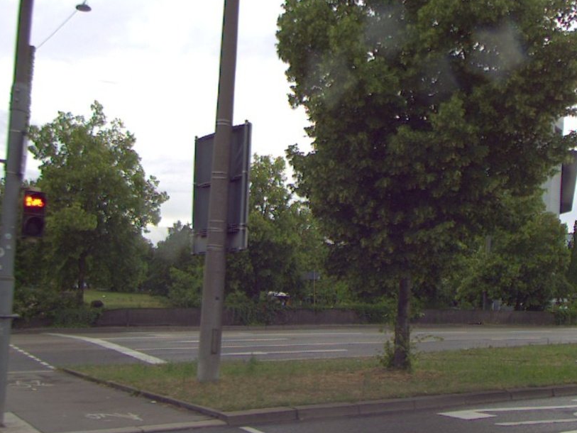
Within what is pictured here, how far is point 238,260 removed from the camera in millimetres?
33918

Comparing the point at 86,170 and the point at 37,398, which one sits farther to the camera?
the point at 86,170

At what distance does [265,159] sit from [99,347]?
64.0 feet

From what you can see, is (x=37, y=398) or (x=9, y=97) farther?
(x=37, y=398)

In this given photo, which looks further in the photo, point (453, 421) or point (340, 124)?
point (340, 124)

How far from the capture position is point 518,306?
4483cm

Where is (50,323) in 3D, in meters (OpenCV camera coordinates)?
(-9.92, 4.26, 28.59)

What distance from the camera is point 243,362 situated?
15579mm

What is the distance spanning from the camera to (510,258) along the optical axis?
147 ft

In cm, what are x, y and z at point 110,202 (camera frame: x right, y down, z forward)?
(-771, -57, 3018)

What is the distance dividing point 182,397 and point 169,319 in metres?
22.4

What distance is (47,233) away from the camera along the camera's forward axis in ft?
94.1

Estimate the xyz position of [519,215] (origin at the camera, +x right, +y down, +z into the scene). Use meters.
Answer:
(4.29, -0.01, 13.13)

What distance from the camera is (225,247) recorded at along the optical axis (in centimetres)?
1268

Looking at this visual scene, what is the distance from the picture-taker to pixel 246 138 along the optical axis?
12845mm

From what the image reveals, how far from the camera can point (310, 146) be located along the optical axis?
14154 mm

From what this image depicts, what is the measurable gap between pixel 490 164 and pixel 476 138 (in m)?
0.52

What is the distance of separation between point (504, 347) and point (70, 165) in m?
19.8

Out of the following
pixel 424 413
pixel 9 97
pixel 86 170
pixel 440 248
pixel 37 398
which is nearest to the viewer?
pixel 9 97

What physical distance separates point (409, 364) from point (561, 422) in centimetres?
574

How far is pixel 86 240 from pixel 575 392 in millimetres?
23288

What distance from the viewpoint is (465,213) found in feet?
44.6

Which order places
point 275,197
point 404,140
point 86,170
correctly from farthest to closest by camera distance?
point 275,197 > point 86,170 > point 404,140
